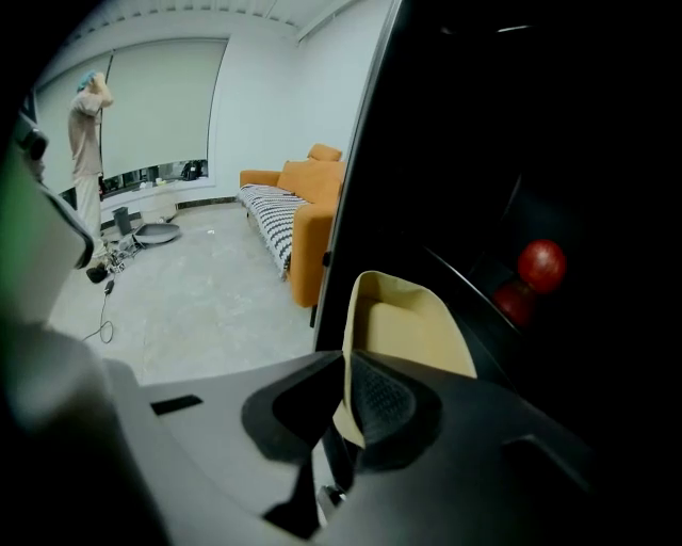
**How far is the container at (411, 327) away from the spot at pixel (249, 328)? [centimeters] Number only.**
72.3

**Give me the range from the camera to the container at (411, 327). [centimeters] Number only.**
17.0

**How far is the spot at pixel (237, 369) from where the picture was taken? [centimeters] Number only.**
48.1

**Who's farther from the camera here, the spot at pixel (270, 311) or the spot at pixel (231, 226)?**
spot at pixel (231, 226)

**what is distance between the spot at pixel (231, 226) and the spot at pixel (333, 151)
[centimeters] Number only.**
121.9

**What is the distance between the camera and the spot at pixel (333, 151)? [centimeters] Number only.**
113.1

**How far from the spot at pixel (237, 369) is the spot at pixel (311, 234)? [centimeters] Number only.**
57.7

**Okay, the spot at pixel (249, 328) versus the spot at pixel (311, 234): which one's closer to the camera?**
spot at pixel (311, 234)

